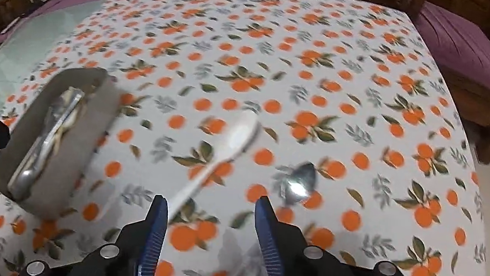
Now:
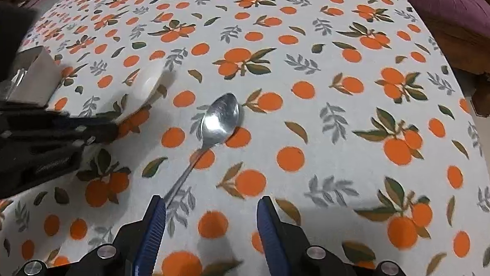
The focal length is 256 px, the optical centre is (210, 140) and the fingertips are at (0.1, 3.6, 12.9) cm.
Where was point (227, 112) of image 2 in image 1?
[309, 180]
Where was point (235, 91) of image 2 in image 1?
[310, 158]
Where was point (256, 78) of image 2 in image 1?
[324, 145]
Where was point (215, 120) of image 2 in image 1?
[300, 187]
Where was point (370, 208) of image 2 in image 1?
[402, 259]
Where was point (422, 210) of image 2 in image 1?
[435, 261]
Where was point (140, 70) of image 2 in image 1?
[216, 118]
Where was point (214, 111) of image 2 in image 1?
[300, 179]
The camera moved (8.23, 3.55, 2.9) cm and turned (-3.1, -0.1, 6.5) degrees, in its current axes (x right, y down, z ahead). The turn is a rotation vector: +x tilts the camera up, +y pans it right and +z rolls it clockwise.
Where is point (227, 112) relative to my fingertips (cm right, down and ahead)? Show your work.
In image 1: (309, 180)
Lens distortion: too large to triangulate
Depth by eye ≈ 19.6 cm
Right of the camera = (x − centre x) × depth ÷ focal length = (227 − 210) × 19.6 ÷ 256 = 1.3 cm
Down from the camera = (y − centre y) × depth ÷ focal length = (112 − 140) × 19.6 ÷ 256 = -2.1 cm
Offset = (right, down, depth) − fingertips = (1.3, -2.1, 19.6) − (0.1, 3.6, 12.9) = (1.2, -5.7, 6.7) cm
Between the fingers? no
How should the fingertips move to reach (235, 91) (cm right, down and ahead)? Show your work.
In image 1: (310, 158)
Lens distortion: small
Without the rotation = (310, 158) rotated by (3.1, 0.1, -6.5) degrees = (311, 133)
Disparity in x = 311 − 235 = 76 px
Pixels from centre = 311 − 210 = 101 px
Depth = (focal length × move right − pixels from centre × move ahead) ÷ disparity = (256 × 8.23 − 101 × 2.9) ÷ 76 = (2106.88 − 292.9) ÷ 76 = 1813.98 ÷ 76 = 23.9 cm
Right of the camera = (x − centre x) × depth ÷ focal length = (235 − 210) × 23.9 ÷ 256 = 2.3 cm
Down from the camera = (y − centre y) × depth ÷ focal length = (91 − 140) × 23.9 ÷ 256 = -4.6 cm
Offset = (right, down, depth) − fingertips = (2.3, -4.6, 23.9) − (0.1, 3.6, 12.9) = (2.2, -8.2, 11.0) cm
Between the fingers? no
